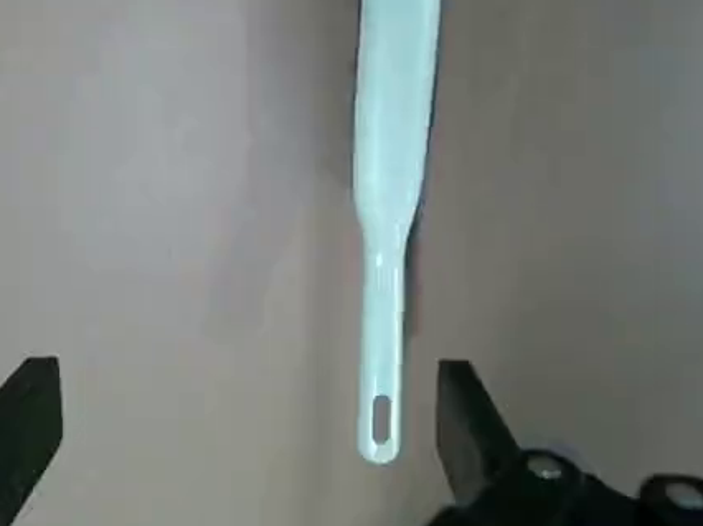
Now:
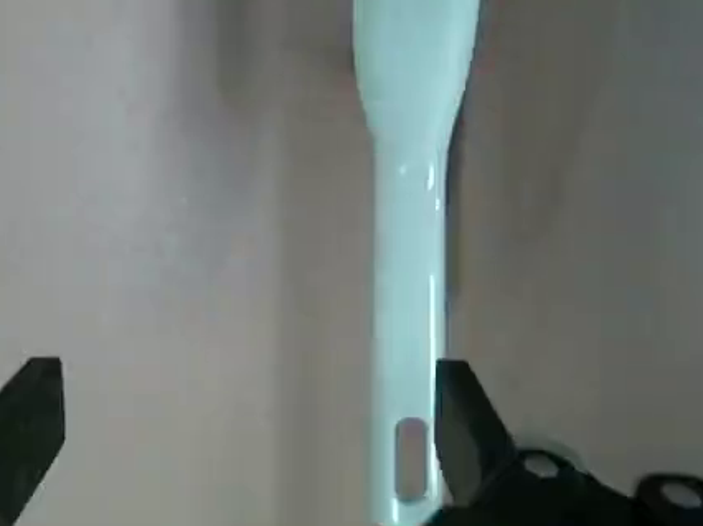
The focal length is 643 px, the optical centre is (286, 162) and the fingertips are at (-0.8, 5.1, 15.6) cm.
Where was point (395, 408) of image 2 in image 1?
[372, 390]
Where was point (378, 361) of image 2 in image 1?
[363, 366]
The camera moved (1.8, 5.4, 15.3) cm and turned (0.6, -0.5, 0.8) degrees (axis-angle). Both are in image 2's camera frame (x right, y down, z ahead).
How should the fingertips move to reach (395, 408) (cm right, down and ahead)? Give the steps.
Match in image 1: (372, 390)
Lens distortion: small, but the point shifts too little to triangulate reliably
Depth ~ 24.1 cm
Right of the camera = (x - centre x) * depth / focal length = (395 - 286) * 24.1 / 643 = 4.1 cm
Down from the camera = (y - centre y) * depth / focal length = (408 - 162) * 24.1 / 643 = 9.2 cm
Offset = (right, down, depth) - fingertips = (4.1, 9.2, 24.1) - (-0.8, 5.1, 15.6) = (4.9, 4.1, 8.5) cm
Would the fingertips close on that exact spot? no
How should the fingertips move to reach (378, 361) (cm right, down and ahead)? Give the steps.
Match in image 1: (363, 366)
Lens distortion: small, but the point shifts too little to triangulate reliably
Depth ~ 24.0 cm
Right of the camera = (x - centre x) * depth / focal length = (378 - 286) * 24.0 / 643 = 3.4 cm
Down from the camera = (y - centre y) * depth / focal length = (361 - 162) * 24.0 / 643 = 7.4 cm
Offset = (right, down, depth) - fingertips = (3.4, 7.4, 24.0) - (-0.8, 5.1, 15.6) = (4.2, 2.3, 8.4) cm
Would the fingertips close on that exact spot? no
